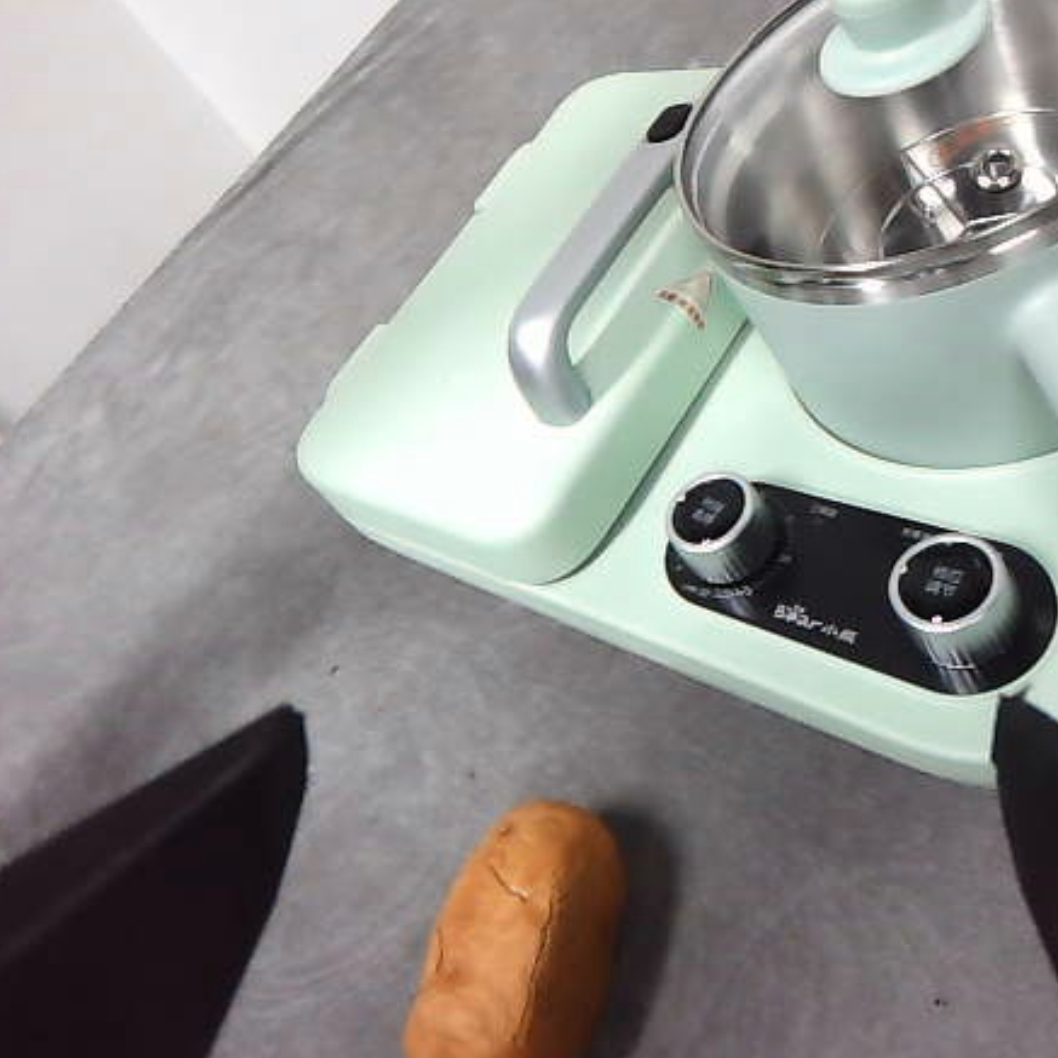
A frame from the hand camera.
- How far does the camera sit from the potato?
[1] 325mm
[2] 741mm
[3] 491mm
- 1
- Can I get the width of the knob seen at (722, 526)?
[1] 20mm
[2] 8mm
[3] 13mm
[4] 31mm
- 4
